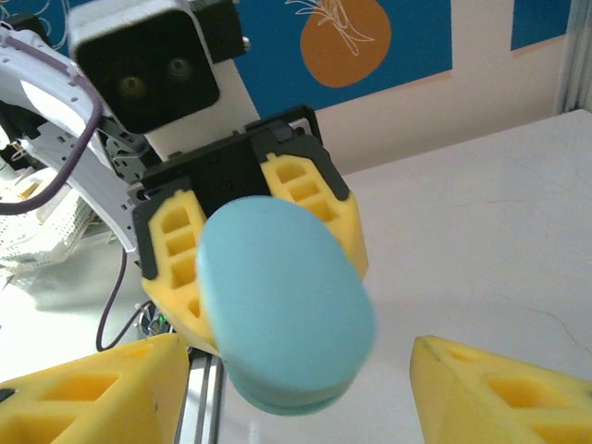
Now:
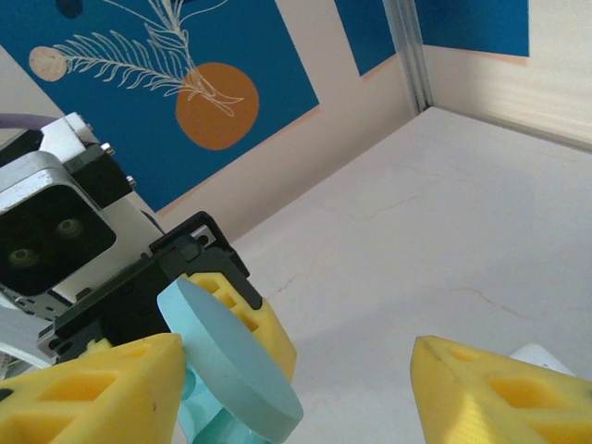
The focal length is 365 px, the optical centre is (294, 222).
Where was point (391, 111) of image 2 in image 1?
[529, 101]
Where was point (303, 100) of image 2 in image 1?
[436, 59]
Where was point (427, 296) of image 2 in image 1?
[499, 305]
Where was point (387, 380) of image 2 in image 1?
hidden
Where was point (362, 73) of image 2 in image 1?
[514, 47]
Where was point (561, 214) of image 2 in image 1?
out of view
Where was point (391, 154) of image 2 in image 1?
[511, 148]
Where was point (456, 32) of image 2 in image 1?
out of view
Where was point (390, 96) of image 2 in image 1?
[536, 84]
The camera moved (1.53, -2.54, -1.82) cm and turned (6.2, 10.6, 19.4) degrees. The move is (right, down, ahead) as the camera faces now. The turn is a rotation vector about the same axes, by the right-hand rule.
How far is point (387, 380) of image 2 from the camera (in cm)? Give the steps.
Same point in image 1: hidden, so can't triangulate
Estimated depth ~ 44.1 cm
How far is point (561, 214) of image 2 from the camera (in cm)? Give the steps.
Same point in image 1: out of view, so can't triangulate
Estimated depth ~ 49.8 cm
